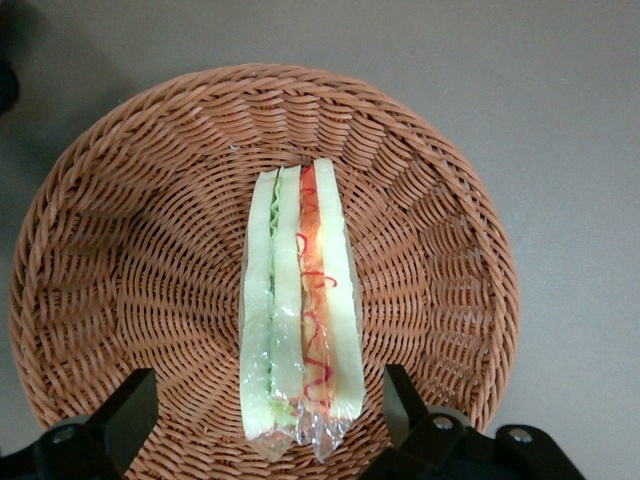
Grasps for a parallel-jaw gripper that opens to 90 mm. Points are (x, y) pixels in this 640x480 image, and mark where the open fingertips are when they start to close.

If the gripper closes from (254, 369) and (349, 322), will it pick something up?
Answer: No

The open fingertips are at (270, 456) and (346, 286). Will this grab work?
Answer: No

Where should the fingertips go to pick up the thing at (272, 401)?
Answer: [[200, 334], [397, 336]]

